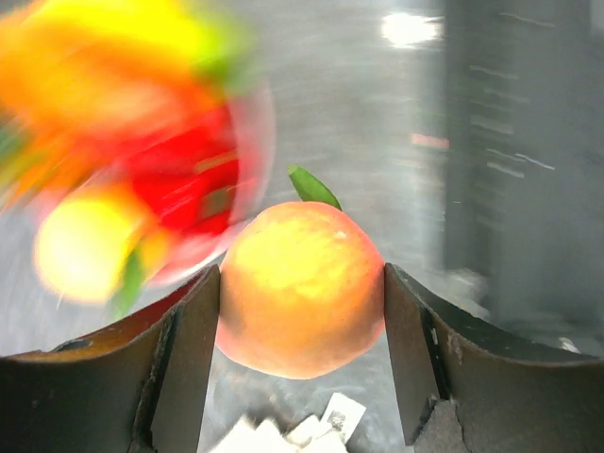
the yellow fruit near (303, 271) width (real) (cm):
5.9
